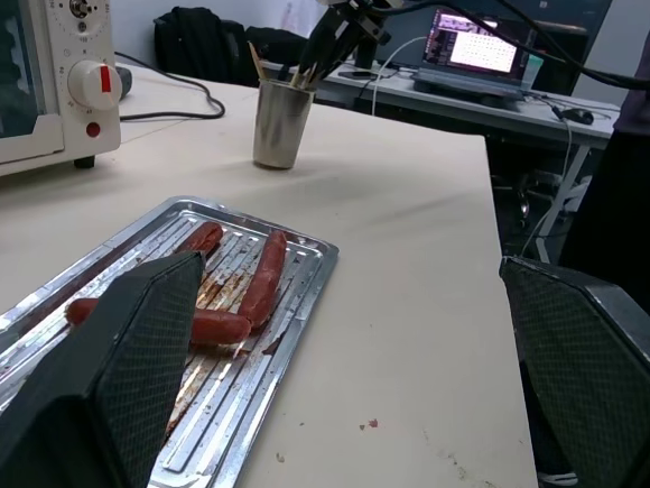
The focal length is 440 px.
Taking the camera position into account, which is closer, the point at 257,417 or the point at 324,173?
the point at 257,417

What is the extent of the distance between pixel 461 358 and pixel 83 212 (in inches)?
11.32

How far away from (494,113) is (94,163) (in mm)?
1153

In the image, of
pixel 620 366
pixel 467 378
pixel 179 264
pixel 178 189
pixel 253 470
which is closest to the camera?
pixel 620 366

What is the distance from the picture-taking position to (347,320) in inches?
10.63

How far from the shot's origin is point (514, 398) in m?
0.240

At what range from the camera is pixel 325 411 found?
0.209 m

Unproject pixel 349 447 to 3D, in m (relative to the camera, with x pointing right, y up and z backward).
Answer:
(0.011, -0.090, -0.195)

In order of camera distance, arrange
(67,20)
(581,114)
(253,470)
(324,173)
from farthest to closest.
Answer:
1. (581,114)
2. (324,173)
3. (67,20)
4. (253,470)

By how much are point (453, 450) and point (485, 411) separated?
3.6 cm

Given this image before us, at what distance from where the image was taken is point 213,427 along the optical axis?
188 millimetres

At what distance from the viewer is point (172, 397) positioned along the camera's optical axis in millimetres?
83

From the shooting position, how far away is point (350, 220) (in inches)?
15.63

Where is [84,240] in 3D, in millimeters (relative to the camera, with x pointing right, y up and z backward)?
(-163, 2, -297)

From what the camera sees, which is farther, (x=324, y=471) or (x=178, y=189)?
(x=178, y=189)

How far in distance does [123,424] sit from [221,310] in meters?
0.195

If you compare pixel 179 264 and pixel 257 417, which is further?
pixel 257 417

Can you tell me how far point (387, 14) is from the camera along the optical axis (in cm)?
39.4

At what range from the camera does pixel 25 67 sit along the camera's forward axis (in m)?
0.315

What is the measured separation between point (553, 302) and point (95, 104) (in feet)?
1.239

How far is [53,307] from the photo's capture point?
0.231 meters

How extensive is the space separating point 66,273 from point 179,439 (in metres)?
0.133

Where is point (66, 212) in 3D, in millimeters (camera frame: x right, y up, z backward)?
(-194, 24, -329)
